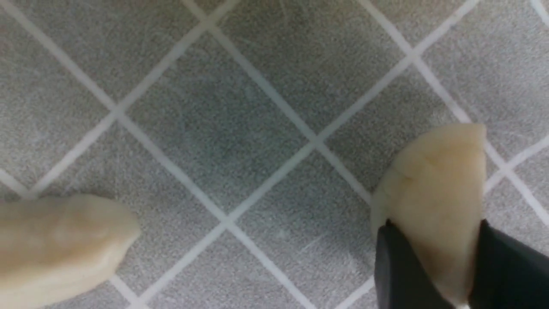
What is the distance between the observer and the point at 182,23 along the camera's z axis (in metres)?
0.116

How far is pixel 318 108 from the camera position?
0.398 ft

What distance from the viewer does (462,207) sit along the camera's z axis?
103 mm

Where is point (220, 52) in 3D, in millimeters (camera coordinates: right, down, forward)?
(-19, -33, 117)

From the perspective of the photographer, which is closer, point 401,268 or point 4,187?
point 401,268

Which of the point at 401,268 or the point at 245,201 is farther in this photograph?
the point at 245,201

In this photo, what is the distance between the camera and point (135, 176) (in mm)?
121

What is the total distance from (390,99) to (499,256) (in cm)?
5.4

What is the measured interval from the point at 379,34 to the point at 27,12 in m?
0.104

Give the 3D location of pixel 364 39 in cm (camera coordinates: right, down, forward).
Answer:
(2.5, -3.7, 11.9)

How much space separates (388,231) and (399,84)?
47 millimetres

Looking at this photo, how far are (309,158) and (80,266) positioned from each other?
0.238 feet

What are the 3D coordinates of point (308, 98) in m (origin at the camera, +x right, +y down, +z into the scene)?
(0.008, -0.020, 0.121)

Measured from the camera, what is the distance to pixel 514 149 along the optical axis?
0.126 m

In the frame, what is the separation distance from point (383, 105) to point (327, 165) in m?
0.026

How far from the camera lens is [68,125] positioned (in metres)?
0.119

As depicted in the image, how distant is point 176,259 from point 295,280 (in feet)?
0.130

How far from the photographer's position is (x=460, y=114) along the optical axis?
12.4cm

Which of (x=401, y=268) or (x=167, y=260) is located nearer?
(x=401, y=268)

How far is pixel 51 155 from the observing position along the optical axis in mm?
120

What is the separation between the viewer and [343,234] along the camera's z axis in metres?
0.128
